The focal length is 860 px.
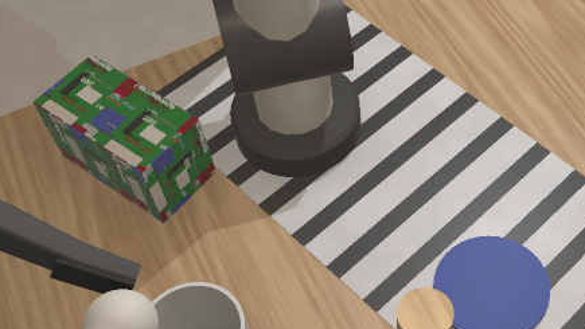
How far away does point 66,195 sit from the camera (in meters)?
0.800

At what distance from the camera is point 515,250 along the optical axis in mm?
709

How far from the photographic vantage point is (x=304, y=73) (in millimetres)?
692

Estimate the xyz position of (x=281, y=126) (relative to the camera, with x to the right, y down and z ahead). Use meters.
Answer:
(-0.009, -0.033, 0.761)

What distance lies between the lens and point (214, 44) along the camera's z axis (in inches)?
35.10

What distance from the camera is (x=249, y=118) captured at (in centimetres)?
78.4

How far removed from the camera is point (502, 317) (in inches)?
26.59

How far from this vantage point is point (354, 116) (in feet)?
2.539

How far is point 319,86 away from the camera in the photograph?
28.88 inches

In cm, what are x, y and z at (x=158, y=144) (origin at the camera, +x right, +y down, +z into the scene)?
(-10.8, -1.6, 72.2)

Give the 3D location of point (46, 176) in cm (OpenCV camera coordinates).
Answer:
(-22.1, 1.1, 81.5)

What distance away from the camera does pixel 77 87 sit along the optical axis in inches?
30.22
